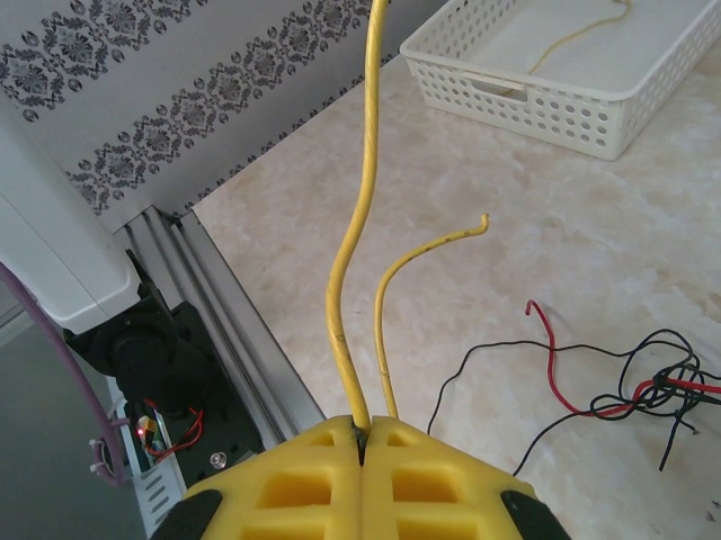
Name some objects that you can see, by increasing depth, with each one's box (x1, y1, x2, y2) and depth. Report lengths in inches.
black wire: [426, 328, 721, 476], 11.5 in
white plastic basket: [401, 0, 721, 160], 13.9 in

